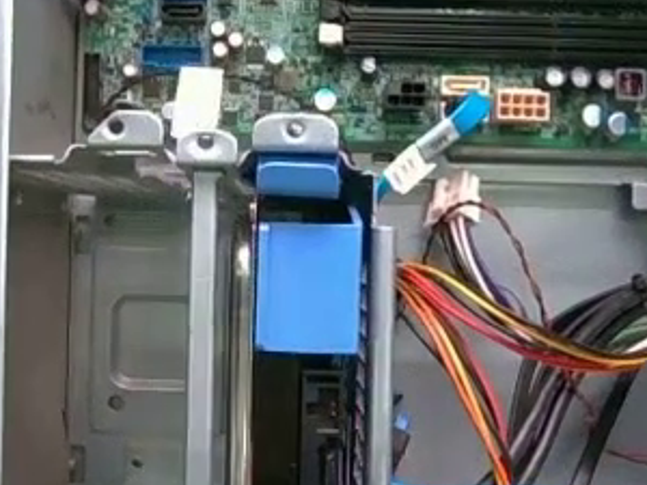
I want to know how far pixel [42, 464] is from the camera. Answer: Estimated at 27.4 cm.
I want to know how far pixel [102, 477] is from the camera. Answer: Estimated at 32.2 cm.
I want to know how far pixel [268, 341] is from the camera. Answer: Estimated at 17.3 cm.
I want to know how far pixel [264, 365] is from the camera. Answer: Estimated at 17.7 cm.
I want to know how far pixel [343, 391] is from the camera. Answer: Estimated at 17.8 cm.
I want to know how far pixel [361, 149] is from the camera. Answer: Estimated at 32.0 cm.
